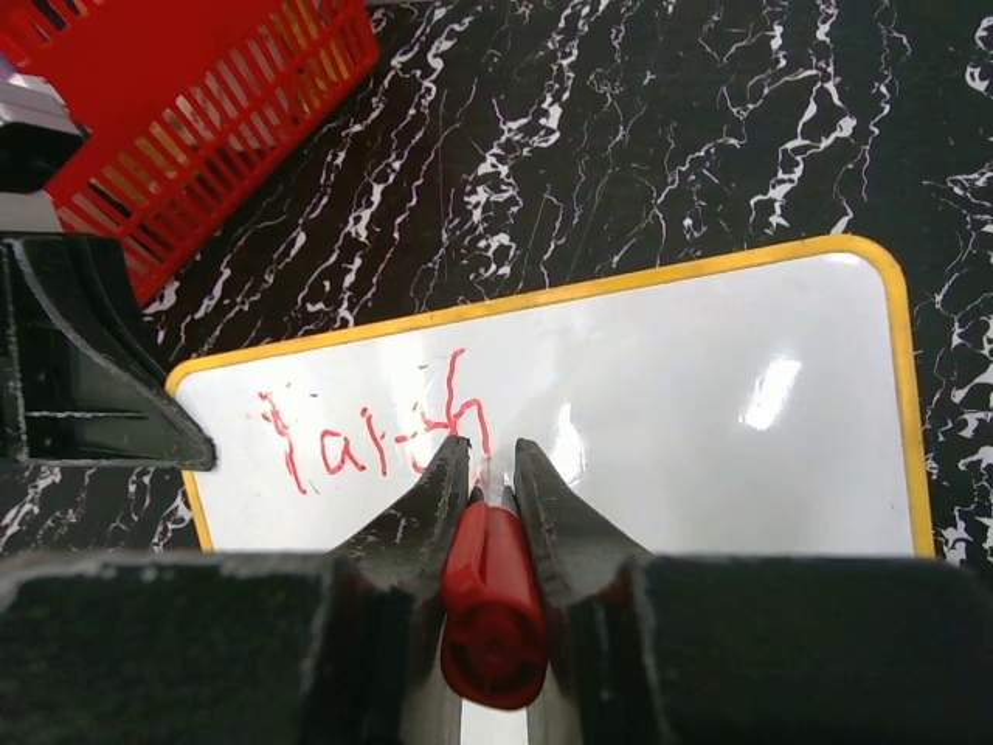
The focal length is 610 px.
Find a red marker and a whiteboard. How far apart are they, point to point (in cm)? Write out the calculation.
Red marker: at (494, 655), depth ~ 7.2 cm
Whiteboard: at (725, 402), depth ~ 21.7 cm
Offset in the image plane ~ 8.4 cm
Depth offset = 21.7 - 7.2 = 14.5 cm
Straight-line distance = sqrt(offset in the image plane**2 + depth offset**2) = sqrt(8.4**2 + 14.5**2) = 16.8 cm
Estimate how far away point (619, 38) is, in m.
0.53
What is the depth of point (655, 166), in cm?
45.0
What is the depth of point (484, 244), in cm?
45.7
